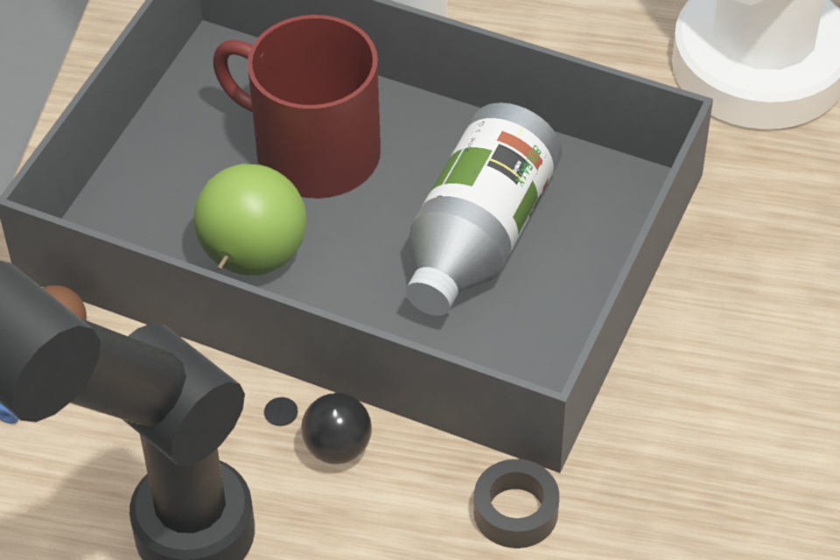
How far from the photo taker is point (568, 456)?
4.260 feet

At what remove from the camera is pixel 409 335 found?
1353 millimetres

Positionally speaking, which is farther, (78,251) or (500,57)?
(500,57)

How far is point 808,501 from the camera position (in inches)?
50.27

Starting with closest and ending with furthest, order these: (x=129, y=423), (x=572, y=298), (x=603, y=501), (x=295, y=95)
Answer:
1. (x=129, y=423)
2. (x=603, y=501)
3. (x=572, y=298)
4. (x=295, y=95)

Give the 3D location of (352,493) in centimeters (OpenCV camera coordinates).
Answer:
(-4.1, 12.8, 128.3)

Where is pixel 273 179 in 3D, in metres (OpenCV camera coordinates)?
(-0.092, -0.063, 1.346)

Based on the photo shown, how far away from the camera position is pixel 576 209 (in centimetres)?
141.6

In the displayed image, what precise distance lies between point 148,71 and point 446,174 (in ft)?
0.80

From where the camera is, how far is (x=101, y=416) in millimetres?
1321

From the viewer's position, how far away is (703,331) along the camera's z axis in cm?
135.7

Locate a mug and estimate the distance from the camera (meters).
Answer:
(311, 75), 1.448 meters

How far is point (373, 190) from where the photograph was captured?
142.9 cm

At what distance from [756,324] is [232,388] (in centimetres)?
38.4

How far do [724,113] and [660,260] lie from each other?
134mm

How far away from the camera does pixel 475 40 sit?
56.12 inches

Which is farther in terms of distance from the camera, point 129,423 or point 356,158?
point 356,158

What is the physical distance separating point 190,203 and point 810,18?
43.0 cm
